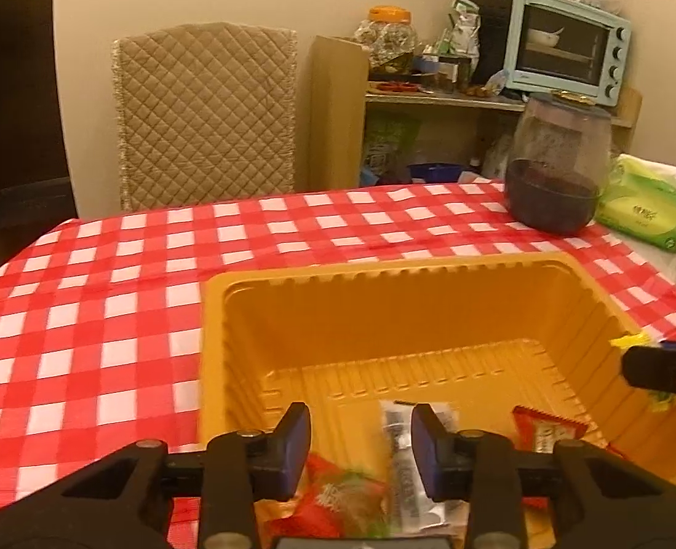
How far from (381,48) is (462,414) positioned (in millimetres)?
1010

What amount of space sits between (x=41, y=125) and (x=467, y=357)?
9.702 ft

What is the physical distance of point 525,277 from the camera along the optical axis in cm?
32.2

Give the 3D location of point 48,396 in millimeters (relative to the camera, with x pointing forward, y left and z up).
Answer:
(268, 205, -82)

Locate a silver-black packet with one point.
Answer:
(406, 460)

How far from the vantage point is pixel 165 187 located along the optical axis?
1.026 metres

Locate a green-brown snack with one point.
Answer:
(357, 497)

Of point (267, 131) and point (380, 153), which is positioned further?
point (380, 153)

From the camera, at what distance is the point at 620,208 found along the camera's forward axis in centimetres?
53.8

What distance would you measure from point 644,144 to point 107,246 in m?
1.399

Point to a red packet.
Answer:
(547, 433)

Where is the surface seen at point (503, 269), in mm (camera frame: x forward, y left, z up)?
(315, -119, 4)

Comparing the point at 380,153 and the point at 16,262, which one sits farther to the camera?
the point at 380,153

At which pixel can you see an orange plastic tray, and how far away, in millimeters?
(215, 343), 234 millimeters

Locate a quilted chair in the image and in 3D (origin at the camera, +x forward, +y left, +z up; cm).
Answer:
(206, 110), at (98.4, 30.6, 38.0)

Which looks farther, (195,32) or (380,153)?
(380,153)

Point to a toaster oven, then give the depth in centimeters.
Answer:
(566,42), 106.8 centimeters

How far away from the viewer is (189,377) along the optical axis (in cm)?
29.6

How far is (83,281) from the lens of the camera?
387 mm

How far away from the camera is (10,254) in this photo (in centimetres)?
185.4

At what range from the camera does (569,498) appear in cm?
7.0

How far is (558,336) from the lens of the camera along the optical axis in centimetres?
31.8

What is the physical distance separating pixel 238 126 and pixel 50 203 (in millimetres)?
1929
